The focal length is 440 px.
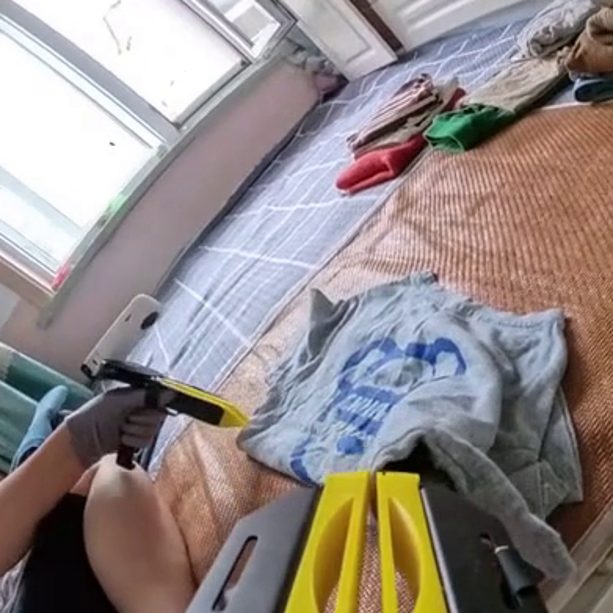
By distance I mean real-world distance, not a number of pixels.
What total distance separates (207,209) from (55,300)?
0.958 metres

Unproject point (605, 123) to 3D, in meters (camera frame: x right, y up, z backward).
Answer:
(0.451, 0.345, -0.618)

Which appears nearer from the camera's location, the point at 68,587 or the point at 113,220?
the point at 68,587

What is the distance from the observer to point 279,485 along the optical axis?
20.34 inches

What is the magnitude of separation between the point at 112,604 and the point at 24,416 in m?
1.899

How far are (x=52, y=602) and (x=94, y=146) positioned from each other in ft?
8.847

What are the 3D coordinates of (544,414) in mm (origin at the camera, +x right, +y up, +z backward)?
(187, -75, -307)

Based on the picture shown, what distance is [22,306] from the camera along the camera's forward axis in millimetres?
2270

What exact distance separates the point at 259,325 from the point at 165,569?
22.26 inches

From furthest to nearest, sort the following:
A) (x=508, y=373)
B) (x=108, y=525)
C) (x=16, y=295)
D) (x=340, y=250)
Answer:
1. (x=16, y=295)
2. (x=340, y=250)
3. (x=108, y=525)
4. (x=508, y=373)

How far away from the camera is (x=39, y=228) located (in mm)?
2522

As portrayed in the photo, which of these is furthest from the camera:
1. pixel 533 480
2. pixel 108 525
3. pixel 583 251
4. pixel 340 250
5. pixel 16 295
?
pixel 16 295

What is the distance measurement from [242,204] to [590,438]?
227.2 centimetres

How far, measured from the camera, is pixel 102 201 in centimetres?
266.3

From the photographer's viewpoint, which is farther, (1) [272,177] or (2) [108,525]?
(1) [272,177]

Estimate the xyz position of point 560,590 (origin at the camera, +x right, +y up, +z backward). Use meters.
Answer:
(0.171, -0.180, -0.216)

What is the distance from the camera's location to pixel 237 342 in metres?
1.019

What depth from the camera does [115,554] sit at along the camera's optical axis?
546 mm

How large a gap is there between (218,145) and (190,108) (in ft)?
1.221

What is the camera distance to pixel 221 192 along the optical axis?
8.524 ft

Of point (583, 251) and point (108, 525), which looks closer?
point (583, 251)

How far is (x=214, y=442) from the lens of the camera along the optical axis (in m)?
0.755

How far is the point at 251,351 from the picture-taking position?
916 mm
